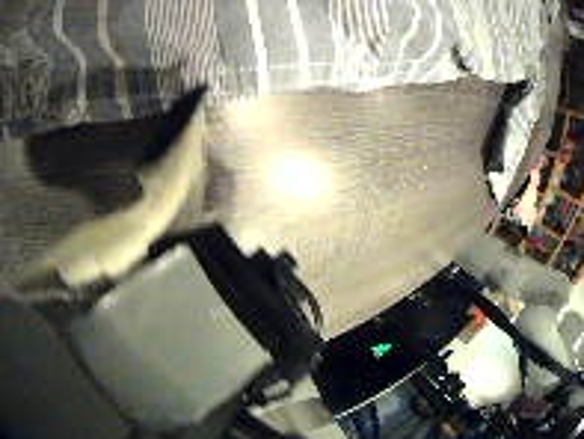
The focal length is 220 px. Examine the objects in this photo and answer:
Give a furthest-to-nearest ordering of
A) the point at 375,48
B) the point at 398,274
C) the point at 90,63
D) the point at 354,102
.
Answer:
the point at 398,274 → the point at 354,102 → the point at 375,48 → the point at 90,63

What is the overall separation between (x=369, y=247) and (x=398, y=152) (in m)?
0.067

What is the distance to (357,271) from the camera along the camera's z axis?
0.164 metres

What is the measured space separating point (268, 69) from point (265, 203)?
5.5cm

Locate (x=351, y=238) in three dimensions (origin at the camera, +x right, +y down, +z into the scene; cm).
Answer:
(3.6, 1.3, 13.8)

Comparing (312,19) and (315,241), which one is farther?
(315,241)

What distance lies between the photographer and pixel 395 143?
0.362ft

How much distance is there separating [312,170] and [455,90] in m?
0.115

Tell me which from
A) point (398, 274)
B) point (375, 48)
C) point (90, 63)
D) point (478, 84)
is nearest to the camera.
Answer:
point (90, 63)

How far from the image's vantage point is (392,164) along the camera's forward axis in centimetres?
11.8

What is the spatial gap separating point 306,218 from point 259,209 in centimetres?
2.6

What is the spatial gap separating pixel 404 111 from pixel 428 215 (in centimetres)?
10.1

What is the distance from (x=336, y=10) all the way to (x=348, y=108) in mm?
42

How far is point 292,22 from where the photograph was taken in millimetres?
51

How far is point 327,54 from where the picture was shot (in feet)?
0.201

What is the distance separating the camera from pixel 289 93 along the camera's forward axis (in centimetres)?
7.4

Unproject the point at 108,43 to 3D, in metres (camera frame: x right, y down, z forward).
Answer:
(-0.054, -0.045, 0.037)

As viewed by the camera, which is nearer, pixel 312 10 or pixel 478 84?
pixel 312 10

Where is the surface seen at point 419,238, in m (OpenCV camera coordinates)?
(0.109, 0.022, 0.184)

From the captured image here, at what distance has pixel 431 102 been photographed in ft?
0.347

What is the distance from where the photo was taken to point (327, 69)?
6.5 cm

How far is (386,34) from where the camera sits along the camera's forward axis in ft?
0.192

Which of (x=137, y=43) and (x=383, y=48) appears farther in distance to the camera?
(x=383, y=48)
